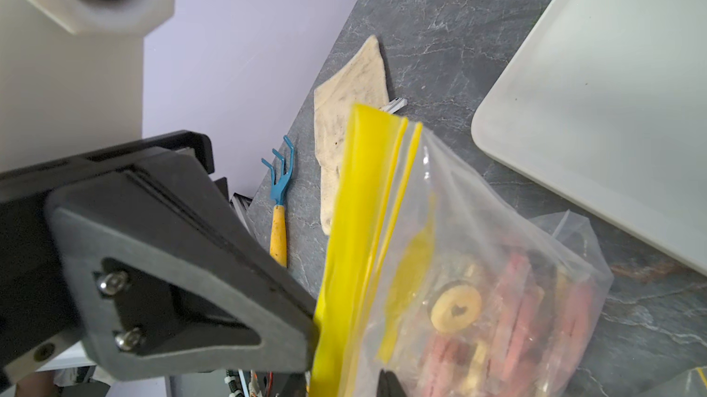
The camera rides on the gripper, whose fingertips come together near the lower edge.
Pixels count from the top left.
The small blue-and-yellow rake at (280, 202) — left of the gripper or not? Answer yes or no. yes
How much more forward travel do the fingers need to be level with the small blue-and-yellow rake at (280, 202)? 39.6 centimetres
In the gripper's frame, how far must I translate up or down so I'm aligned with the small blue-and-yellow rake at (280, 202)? down 12.3 centimetres
